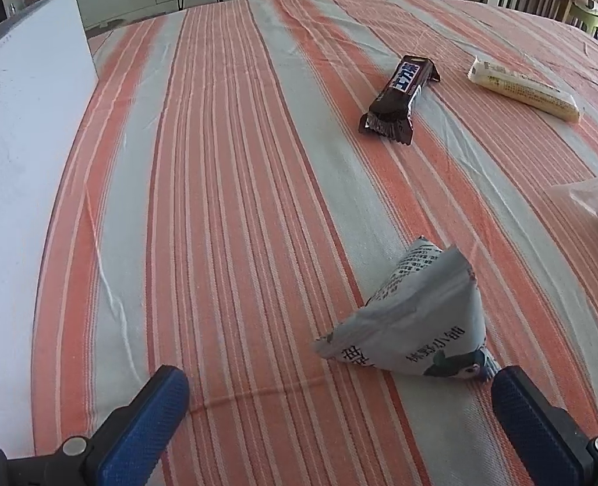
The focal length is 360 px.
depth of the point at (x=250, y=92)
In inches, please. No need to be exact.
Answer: approximately 9 in
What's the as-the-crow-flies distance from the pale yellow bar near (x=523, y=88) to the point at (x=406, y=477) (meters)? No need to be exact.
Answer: approximately 0.28 m
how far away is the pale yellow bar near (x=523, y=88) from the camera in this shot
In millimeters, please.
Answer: approximately 224 mm
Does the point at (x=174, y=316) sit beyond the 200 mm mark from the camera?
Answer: no
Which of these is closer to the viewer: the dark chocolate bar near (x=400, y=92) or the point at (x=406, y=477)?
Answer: the point at (x=406, y=477)
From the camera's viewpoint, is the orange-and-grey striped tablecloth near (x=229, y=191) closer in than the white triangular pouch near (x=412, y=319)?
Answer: no
